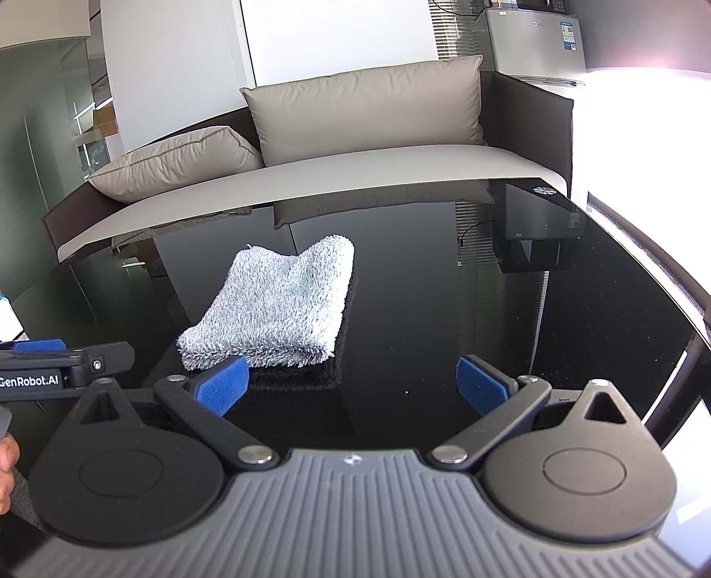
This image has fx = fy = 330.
**Question:** is point (259, 63) more distant from the lens than point (576, 334)
Return a boolean.
**Answer:** true

**Question:** Along the viewing direction, how far away is point (508, 84)?
**Answer:** about 0.935 metres

**Question:** What's the camera depth reading for point (405, 390)?
**Answer:** about 0.189 metres

**Question:** Is it point (553, 197) or point (491, 421) that's closer to the camera?
**Answer:** point (491, 421)

**Question:** Work out how far point (382, 174) is from the camera's viewpoint.
**Answer:** about 0.788 metres

**Question:** Please estimate how far point (382, 174) lies from point (576, 334).
**Answer:** about 0.672 metres

**Question:** From point (491, 421), how far is point (508, 84)?
**Answer:** about 1.252 metres

